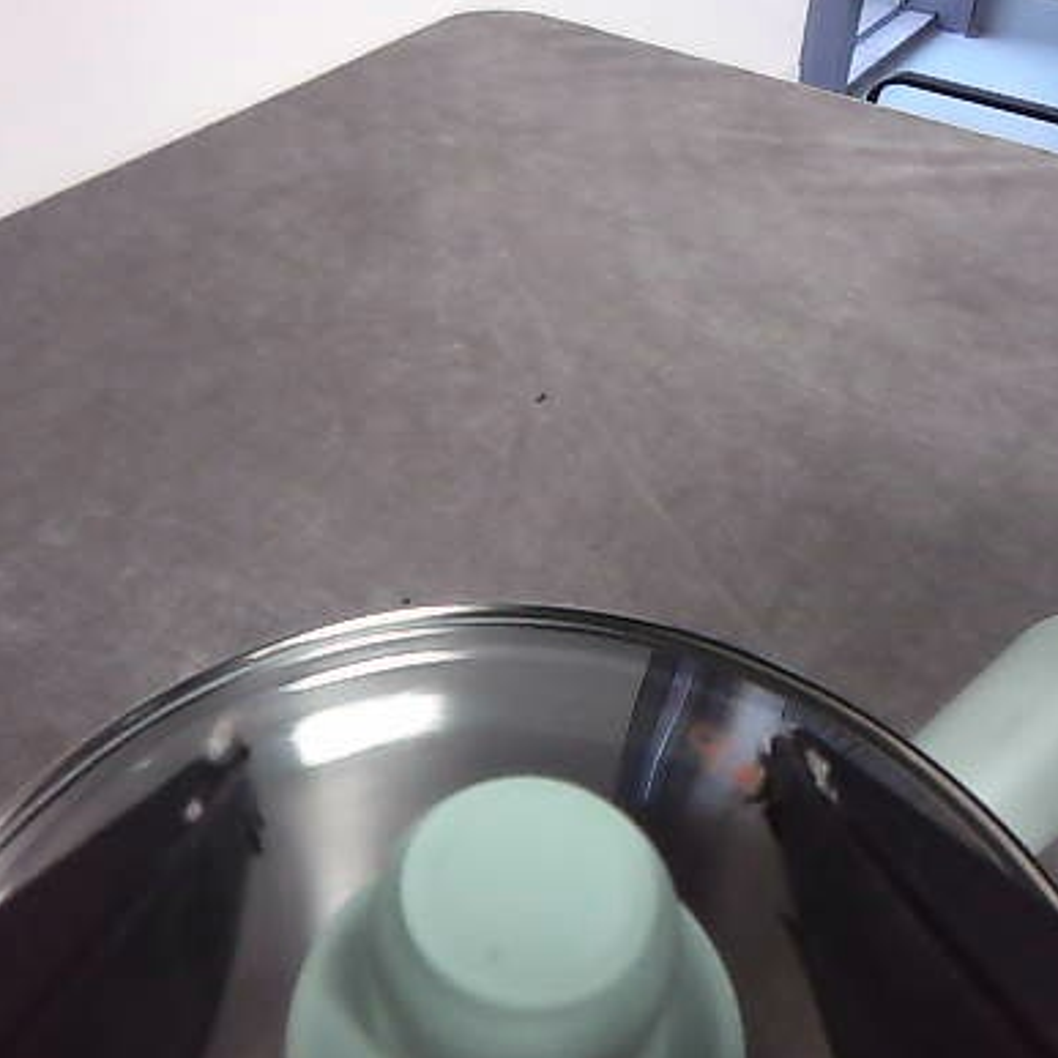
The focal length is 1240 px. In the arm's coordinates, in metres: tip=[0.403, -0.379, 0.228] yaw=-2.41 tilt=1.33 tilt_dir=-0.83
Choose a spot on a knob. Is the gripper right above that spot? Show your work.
Knob: pixel (523, 936)
Where the gripper would land: (518, 764)
Offset right in the picture ≈ 0.000 m
Offset up in the picture ≈ -0.021 m
Picture right, in the arm's axes = (cos(yaw), sin(yaw)) = (cos(-2.41), sin(-2.41)) = (-0.744, -0.668)
Picture up, in the arm's axes = (-sin(yaw), cos(yaw)) = (0.668, -0.744)
Move = offset right × picture right + offset up × picture up = 0.000 × (-0.744, -0.668) + (-0.021) × (0.668, -0.744) = (-0.014, 0.016) m
New position = tip + move = (0.403, -0.379) + (-0.014, 0.016) = (0.389, -0.363) m
Distance to move = √((-0.014)² + 0.016²) = 0.021 m
Lined up (within 0.02 m)? 0.021 ≥ 0.02, so no
